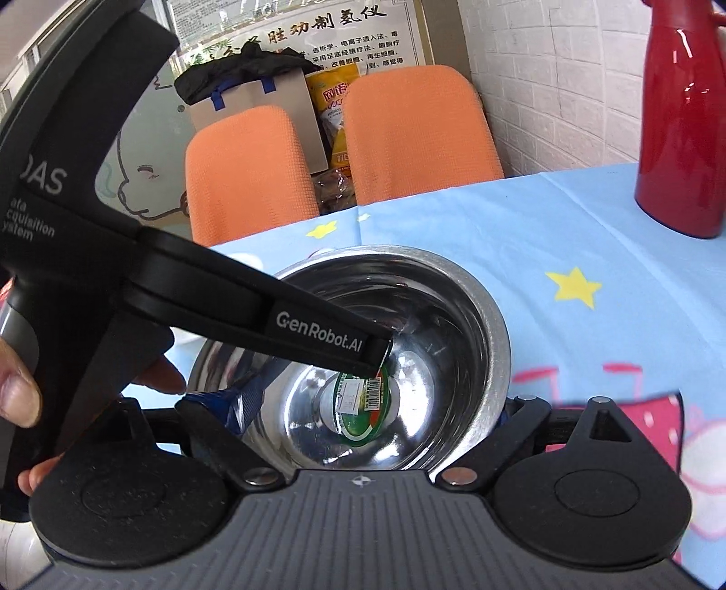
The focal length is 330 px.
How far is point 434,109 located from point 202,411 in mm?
853

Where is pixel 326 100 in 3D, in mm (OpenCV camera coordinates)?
(-124, -664, 1019)

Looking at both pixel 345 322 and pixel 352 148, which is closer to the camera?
pixel 345 322

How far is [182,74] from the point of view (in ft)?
2.921

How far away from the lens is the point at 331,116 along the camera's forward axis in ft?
3.400

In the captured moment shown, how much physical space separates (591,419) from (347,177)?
111.2 cm

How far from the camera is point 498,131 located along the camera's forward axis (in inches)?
38.73

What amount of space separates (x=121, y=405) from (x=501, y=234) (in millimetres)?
329

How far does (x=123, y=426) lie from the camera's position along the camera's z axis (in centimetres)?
6.9

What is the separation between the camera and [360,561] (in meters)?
0.037

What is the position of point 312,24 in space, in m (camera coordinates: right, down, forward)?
(-0.179, -0.962, 0.911)

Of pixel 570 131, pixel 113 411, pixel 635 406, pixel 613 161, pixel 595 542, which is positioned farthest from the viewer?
pixel 570 131

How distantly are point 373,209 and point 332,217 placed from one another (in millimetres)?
53

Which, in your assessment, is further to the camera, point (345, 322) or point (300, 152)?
point (300, 152)

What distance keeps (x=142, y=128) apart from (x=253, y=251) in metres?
1.289

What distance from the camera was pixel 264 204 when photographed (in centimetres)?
80.0

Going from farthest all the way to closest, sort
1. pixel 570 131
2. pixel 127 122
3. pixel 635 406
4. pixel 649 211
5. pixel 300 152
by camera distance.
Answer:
pixel 127 122 → pixel 300 152 → pixel 570 131 → pixel 649 211 → pixel 635 406

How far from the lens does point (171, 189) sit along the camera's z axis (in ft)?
4.322

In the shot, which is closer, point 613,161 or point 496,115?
point 613,161

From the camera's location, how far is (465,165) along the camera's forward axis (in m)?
0.781

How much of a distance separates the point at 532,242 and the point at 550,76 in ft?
1.899

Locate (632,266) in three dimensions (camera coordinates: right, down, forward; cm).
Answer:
(24.4, -2.6, 23.5)

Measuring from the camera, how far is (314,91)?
100.9 cm
